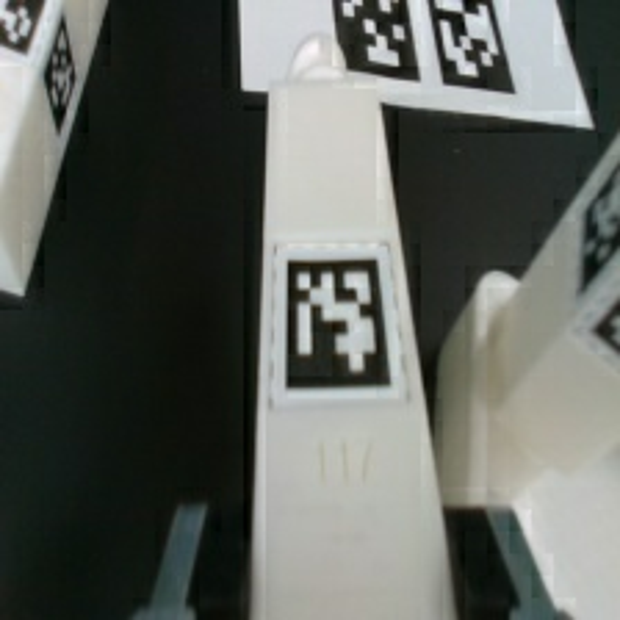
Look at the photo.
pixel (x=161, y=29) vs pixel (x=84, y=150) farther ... Pixel (x=161, y=29)
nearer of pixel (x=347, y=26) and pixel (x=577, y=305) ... Pixel (x=577, y=305)
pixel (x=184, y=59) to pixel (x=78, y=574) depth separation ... 6.9 cm
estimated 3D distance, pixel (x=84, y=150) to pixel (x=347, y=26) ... 13.9 cm
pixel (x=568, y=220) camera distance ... 14.1 cm
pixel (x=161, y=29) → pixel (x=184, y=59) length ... 1.5 cm
